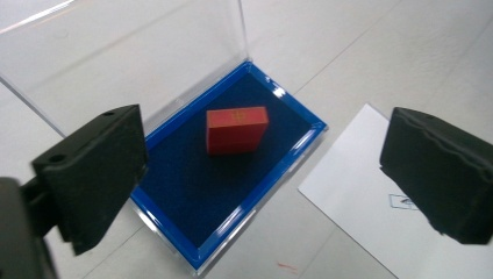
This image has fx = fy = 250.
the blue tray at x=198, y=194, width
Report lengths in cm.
Roughly 8.2 cm.
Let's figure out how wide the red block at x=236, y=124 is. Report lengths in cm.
Roughly 3.3 cm.
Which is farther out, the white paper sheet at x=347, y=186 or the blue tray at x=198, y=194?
The white paper sheet.
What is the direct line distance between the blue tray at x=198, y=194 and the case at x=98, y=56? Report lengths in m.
Roughly 0.146 m.
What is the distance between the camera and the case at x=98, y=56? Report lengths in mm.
Roughly 206 mm.
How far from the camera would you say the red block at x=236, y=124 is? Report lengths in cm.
Roughly 13.8 cm.
